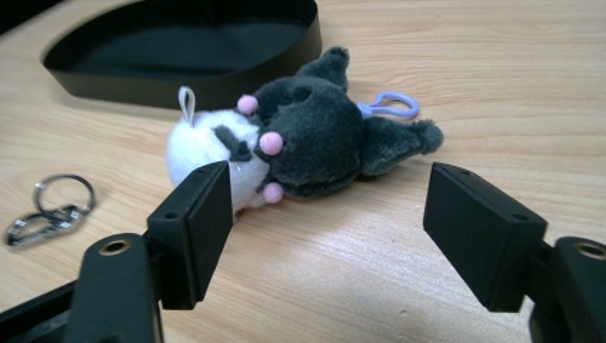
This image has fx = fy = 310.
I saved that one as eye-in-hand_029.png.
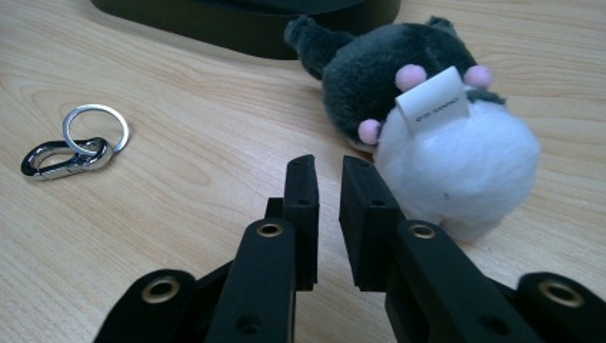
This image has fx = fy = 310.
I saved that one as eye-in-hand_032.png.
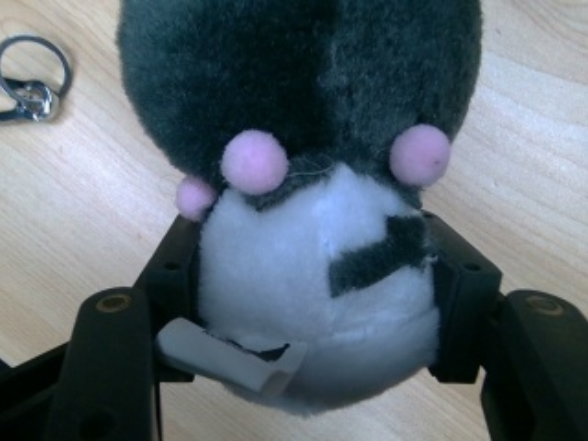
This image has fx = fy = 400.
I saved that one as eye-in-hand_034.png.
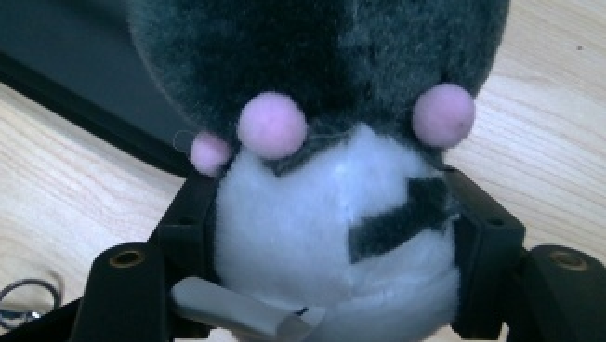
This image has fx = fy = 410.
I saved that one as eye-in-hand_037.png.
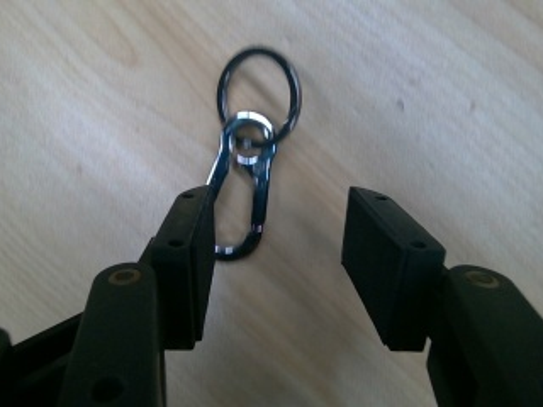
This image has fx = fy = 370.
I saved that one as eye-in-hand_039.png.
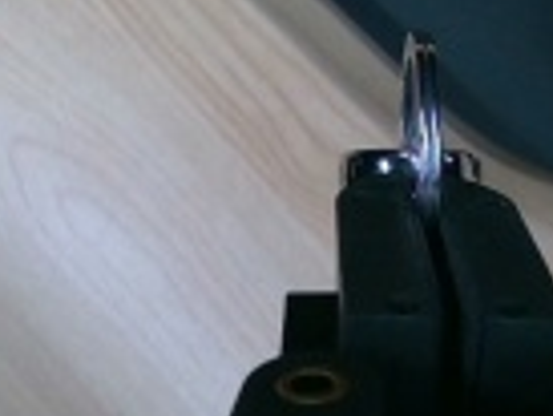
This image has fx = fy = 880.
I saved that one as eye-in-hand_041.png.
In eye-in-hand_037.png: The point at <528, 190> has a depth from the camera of 213 millimeters.
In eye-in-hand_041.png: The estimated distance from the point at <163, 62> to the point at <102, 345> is 83 millimeters.
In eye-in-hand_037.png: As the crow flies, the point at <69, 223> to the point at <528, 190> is 247 millimeters.
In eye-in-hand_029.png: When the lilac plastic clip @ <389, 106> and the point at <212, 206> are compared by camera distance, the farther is the lilac plastic clip @ <389, 106>.
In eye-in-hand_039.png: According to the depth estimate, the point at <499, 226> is 123 millimeters from the camera.
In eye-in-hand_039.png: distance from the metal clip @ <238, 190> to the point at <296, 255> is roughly 29 millimeters
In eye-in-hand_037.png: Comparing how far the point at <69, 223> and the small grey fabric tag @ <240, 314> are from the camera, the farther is the point at <69, 223>.
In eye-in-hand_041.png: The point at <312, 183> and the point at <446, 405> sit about 166 millimeters from each other.
